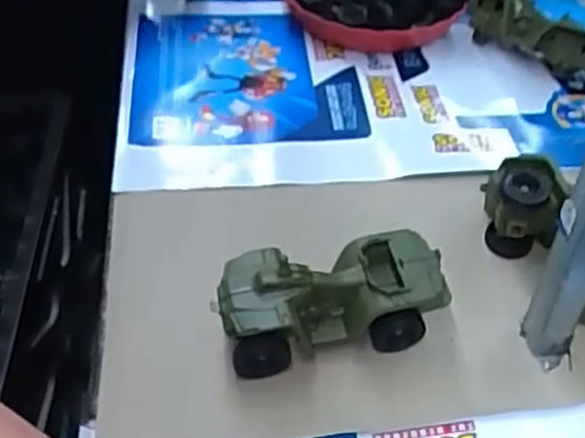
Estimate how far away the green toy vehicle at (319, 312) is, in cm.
61.3
